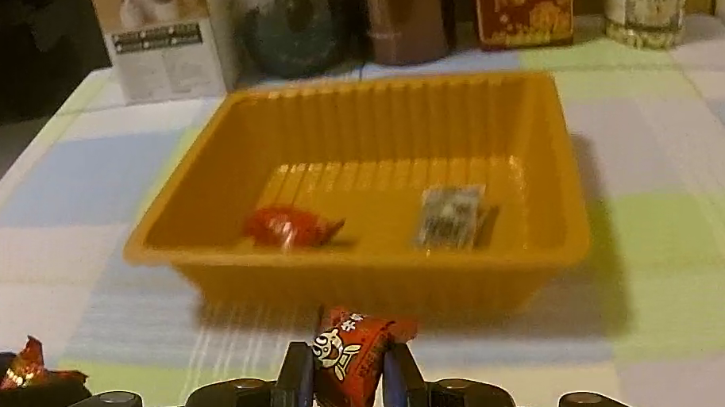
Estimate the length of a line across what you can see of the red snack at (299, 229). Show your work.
Real size ≈ 6.3 cm
Opposite edges: (247, 221), (334, 235)
Apparent size = √((334 - 247)² + (235 - 221)²) = 88 px
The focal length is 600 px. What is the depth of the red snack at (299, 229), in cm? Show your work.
Distance from the camera = focal length · real size / apparent size = 600 · 6.3 / 88 = 43.0 cm
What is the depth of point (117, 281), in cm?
42.5
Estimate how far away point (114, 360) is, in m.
0.363
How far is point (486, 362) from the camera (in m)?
0.322
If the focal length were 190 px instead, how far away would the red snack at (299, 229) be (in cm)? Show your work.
Distance from the camera = focal length · real size / apparent size = 190 · 6.3 / 88 = 13.6 cm
